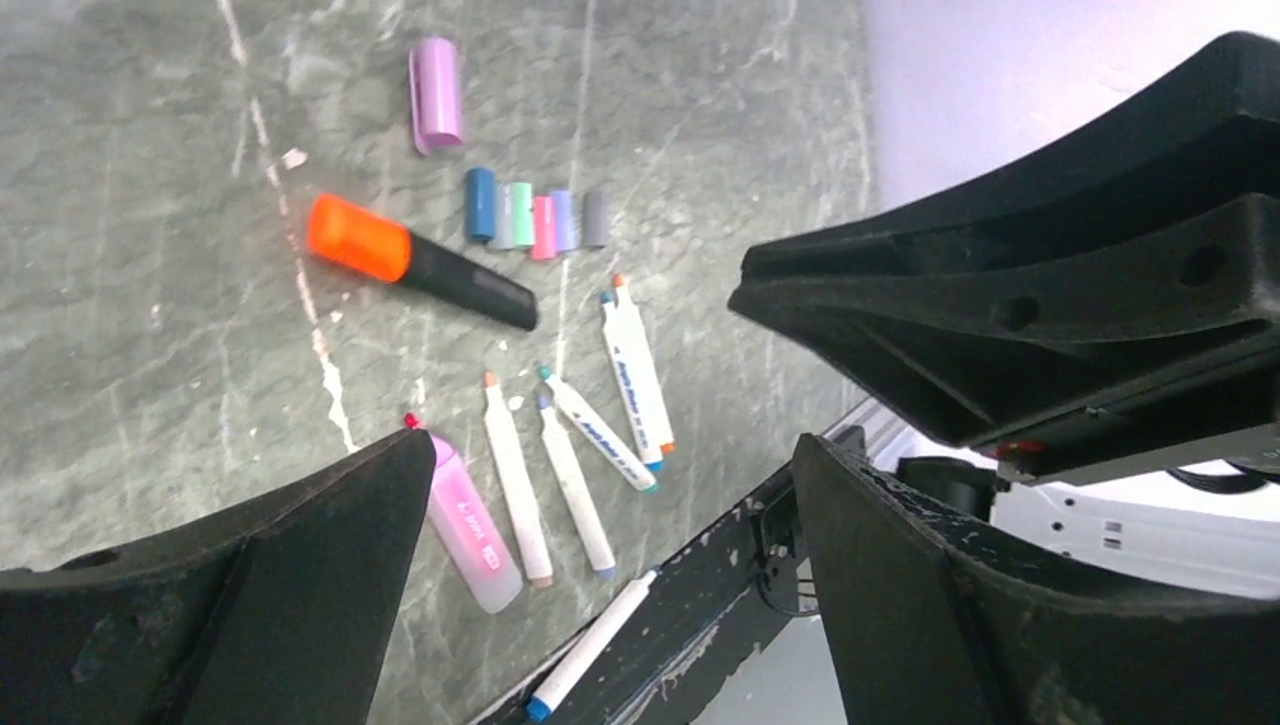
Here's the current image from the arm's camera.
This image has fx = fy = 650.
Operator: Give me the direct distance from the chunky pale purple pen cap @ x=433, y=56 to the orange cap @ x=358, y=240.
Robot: About 87 mm.
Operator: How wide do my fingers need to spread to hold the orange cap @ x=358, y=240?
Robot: About 22 mm.
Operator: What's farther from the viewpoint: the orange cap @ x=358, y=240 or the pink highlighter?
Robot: The pink highlighter.
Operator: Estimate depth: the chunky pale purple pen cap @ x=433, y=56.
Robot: About 266 mm.
